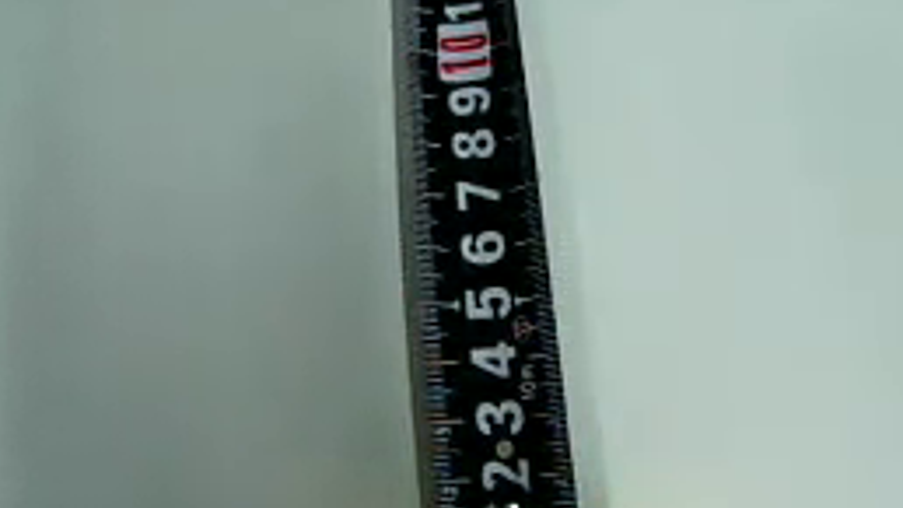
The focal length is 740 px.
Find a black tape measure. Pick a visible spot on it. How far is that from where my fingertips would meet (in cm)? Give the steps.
Where the fingertips would meet: pixel (545, 506), depth: about 12.5 cm
Black tape measure: pixel (484, 317), depth: about 12.0 cm
Ahead = object depth - fingertip depth = 12.0 - 12.5 = -0.5 cm
Right of the fingertips: about -1.0 cm
Down from the fingertips: about -3.7 cm
Distance = sqrt(ahead^2 + right^2 + down^2) = sqrt((-0.5)^2 + (-1.0)^2 + (-3.7)^2) = 3.9 cm
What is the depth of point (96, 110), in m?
0.165
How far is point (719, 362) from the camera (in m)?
0.144
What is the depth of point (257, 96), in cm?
16.4
